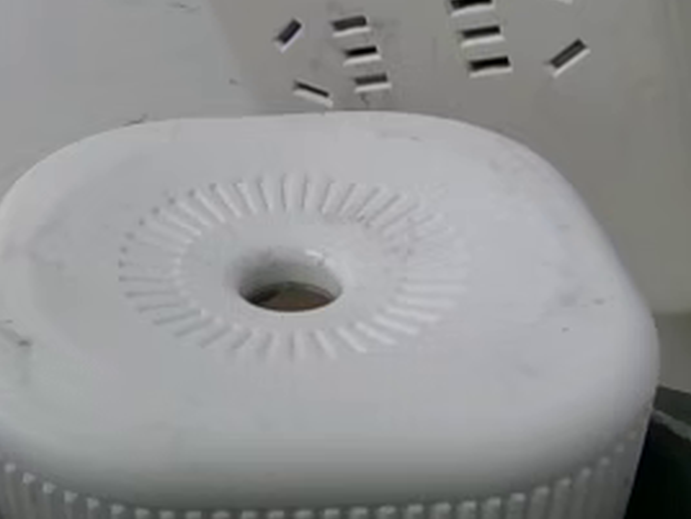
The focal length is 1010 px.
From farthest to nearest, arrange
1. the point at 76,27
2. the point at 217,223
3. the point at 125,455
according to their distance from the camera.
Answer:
the point at 76,27
the point at 217,223
the point at 125,455

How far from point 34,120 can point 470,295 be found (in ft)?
0.905

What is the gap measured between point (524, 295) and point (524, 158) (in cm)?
2.5

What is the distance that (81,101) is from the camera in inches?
12.15

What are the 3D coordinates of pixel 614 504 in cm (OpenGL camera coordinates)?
(2.0, -1.9, -7.8)

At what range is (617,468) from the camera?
0.250 feet

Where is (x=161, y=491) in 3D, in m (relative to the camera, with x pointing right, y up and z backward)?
(-0.012, -0.016, -0.066)

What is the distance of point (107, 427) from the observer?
6.7cm

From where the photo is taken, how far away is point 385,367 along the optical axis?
7.4 cm

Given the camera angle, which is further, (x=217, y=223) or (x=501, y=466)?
(x=217, y=223)

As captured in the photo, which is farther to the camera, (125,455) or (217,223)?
(217,223)

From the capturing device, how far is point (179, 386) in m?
0.070

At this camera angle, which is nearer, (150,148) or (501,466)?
(501,466)

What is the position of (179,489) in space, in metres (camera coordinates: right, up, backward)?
(-0.011, -0.015, -0.066)

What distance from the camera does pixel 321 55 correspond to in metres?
0.194

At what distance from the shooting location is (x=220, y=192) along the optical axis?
0.097 m

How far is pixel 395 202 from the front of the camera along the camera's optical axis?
9.7cm

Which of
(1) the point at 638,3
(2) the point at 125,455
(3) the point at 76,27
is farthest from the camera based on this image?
(3) the point at 76,27

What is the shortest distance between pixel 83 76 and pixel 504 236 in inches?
9.23

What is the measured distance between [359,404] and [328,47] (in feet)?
0.433

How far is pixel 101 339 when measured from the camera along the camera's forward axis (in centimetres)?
7.4

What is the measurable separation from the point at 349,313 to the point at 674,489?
0.030 metres

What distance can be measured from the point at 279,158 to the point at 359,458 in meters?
0.043
